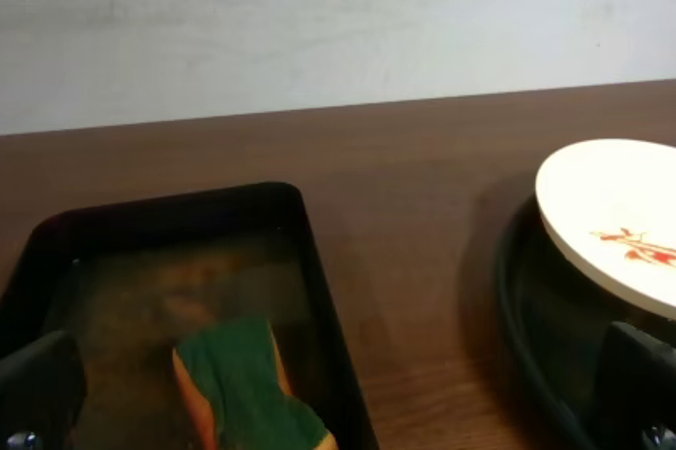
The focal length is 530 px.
On which side, left or right, of the fingers is the dark tray at <175, 208>?
Left
For alignment with the sponge at <247, 394>, would you move the gripper left or right?
Left
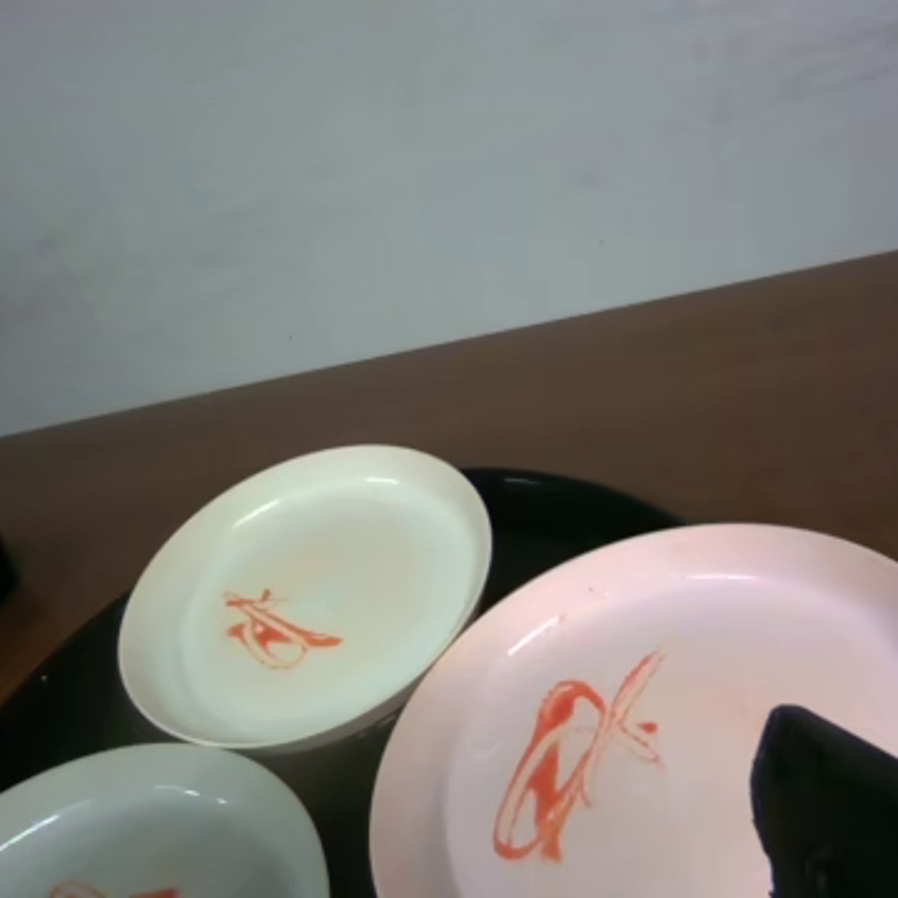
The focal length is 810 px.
On which side, left or right, of the fingers is the blue-green plate at <145, 836>?
Left
